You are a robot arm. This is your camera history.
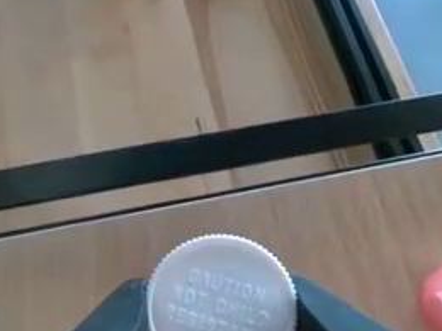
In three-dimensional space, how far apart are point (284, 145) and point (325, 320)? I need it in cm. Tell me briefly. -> Around 6.8 cm, point to point.
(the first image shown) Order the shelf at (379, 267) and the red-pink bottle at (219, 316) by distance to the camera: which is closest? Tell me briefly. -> The red-pink bottle, I think.
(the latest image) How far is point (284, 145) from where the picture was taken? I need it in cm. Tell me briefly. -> About 14.7 cm.
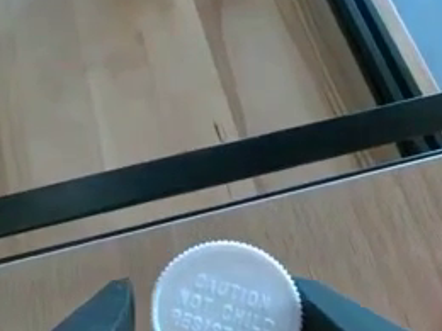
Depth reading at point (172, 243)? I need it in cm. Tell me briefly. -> Depth: 16.6 cm.
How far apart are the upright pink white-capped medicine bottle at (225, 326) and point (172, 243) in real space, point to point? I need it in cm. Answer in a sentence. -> It comes to 7.5 cm.
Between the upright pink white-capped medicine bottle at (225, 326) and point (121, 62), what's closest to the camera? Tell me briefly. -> Closer: the upright pink white-capped medicine bottle at (225, 326)
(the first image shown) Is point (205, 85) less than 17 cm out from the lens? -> no
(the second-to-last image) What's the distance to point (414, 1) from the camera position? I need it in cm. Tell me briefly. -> 167.5 cm from the camera.
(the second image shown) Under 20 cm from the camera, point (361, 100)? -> no
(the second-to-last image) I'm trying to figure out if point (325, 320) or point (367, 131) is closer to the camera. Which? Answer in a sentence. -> Pretty sure it's point (325, 320).
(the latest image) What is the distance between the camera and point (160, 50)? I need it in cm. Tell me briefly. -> Roughly 39.3 cm.
